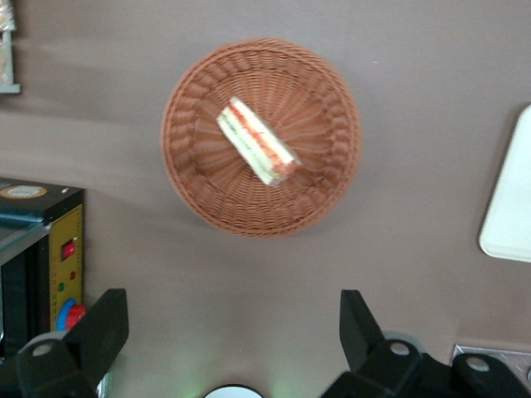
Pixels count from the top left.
<question>Tell me the along-axis distance from the gripper's tips to the reddish-brown basket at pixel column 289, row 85. I need it in cm.</question>
<answer>Estimated 41.3 centimeters.</answer>
<question>What left-right and up-down translation of the end effector aligns it with the reddish-brown basket, leaving depth alone in cm?</question>
<answer>It needs 5.4 centimeters to the right and 12.7 centimeters up.</answer>
